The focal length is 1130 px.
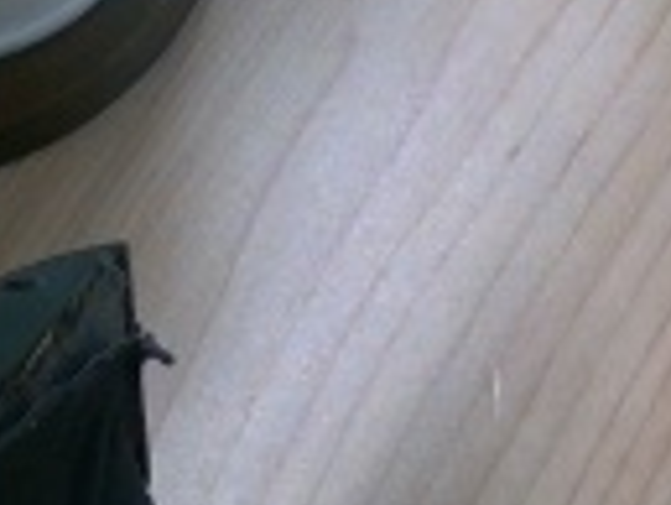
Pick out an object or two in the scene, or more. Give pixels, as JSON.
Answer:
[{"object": "dark ring holder", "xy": [39, 106]}]

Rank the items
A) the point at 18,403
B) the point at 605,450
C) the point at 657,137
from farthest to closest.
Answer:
the point at 657,137, the point at 605,450, the point at 18,403

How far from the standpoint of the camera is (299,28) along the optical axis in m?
0.195

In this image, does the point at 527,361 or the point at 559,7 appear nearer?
the point at 527,361

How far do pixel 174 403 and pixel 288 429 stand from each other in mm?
17

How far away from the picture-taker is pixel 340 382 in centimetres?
17.0

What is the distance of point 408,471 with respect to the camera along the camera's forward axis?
164 mm

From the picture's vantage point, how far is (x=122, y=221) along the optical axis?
7.17 inches

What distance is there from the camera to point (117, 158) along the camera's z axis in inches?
7.33

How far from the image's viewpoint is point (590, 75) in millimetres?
190

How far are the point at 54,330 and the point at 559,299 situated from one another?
10.4 centimetres

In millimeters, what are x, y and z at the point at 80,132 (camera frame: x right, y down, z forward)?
(-40, -19, 188)

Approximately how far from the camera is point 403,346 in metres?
0.172

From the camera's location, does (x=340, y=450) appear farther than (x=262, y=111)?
No

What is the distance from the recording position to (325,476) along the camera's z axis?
0.539 ft

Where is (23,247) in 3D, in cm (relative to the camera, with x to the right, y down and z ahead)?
(-4.8, -0.1, 18.1)
